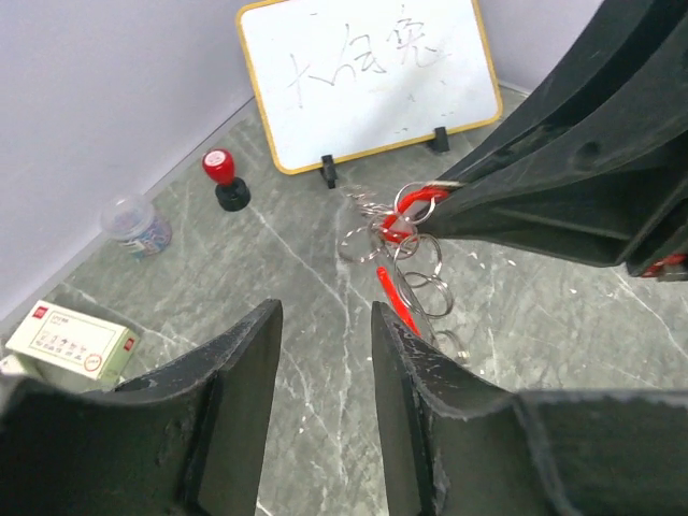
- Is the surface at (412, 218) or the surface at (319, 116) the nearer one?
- The surface at (412, 218).
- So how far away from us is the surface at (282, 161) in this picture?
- Around 51.7 centimeters.
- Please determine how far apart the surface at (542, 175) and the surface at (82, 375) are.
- Around 47.5 centimeters.
